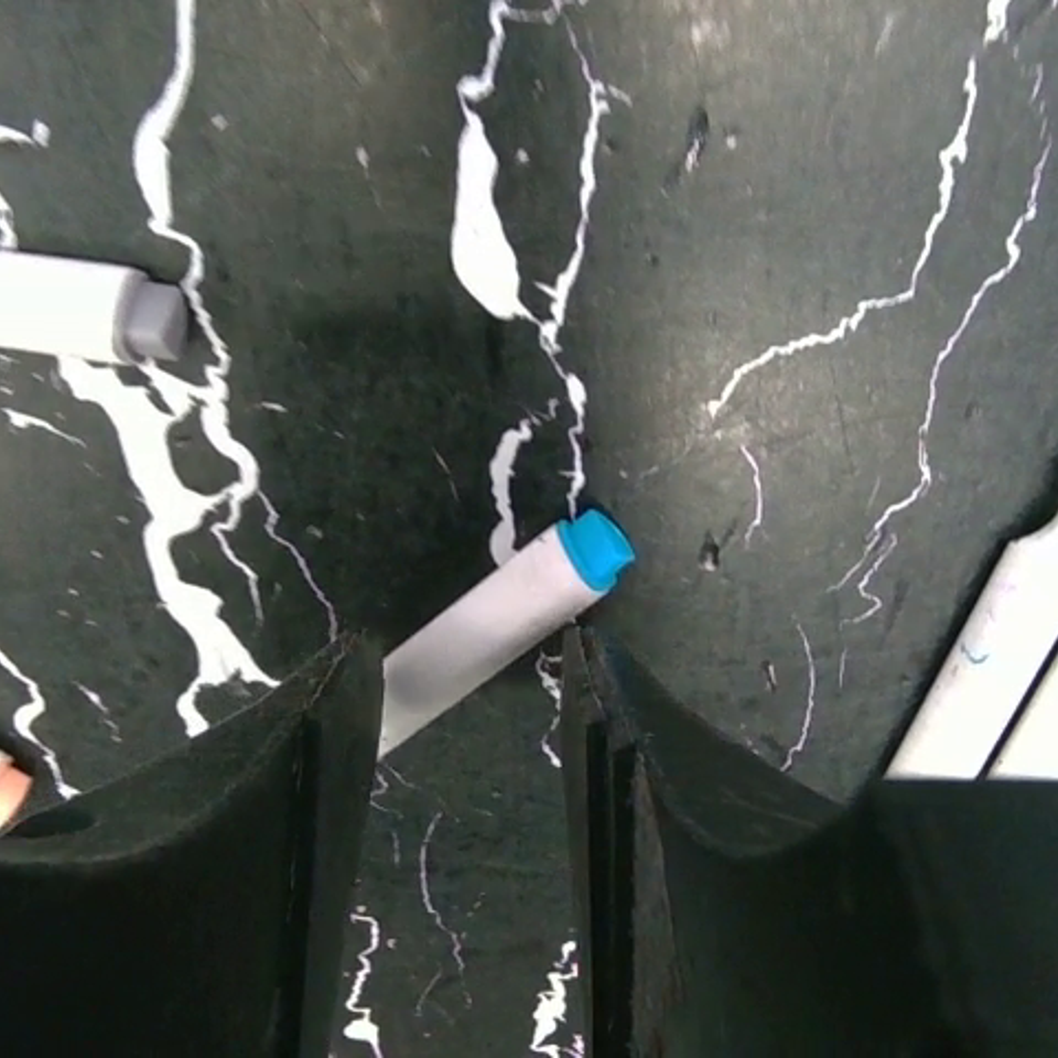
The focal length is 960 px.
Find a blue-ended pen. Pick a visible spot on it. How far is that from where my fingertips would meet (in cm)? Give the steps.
Where the fingertips would meet: at (468, 649), depth ~ 14.9 cm
Blue-ended pen: at (521, 598), depth ~ 14.7 cm
Forward = object depth - fingertip depth = 14.7 - 14.9 = -0.2 cm
Right of the fingertips ~ 0.8 cm
Down from the fingertips ~ -0.8 cm
Distance = sqrt(forward**2 + right**2 + down**2) = sqrt((-0.2)**2 + 0.8**2 + (-0.8)**2) = 1.1 cm
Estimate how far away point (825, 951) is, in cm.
4.6
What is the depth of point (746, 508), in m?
0.148
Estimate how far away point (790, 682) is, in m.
0.163
